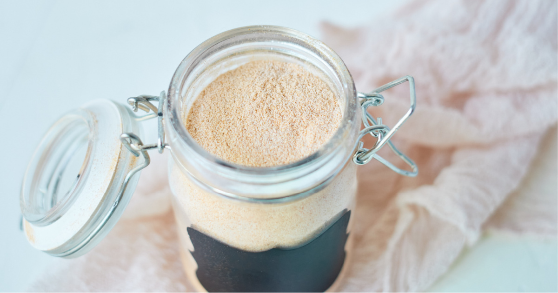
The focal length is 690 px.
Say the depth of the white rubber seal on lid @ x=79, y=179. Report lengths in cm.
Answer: It's 28.5 centimetres away.
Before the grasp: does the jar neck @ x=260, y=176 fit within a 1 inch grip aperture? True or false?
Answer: false
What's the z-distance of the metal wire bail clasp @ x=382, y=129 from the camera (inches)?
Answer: 11.1 inches from the camera.
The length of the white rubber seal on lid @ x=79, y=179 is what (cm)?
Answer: Estimated 7.0 centimetres.
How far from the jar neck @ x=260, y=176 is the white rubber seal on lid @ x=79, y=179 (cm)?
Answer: ~8.4 centimetres
